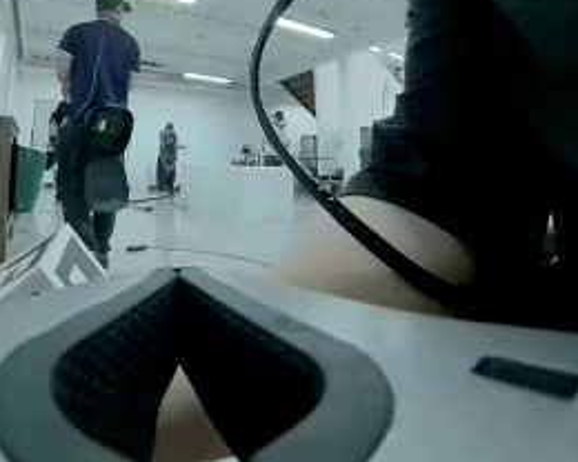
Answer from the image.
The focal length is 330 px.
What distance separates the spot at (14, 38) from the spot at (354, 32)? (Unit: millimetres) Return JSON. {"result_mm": 5268}
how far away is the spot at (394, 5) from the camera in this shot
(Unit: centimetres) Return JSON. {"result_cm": 416.0}
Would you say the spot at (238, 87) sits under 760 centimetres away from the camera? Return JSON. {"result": true}
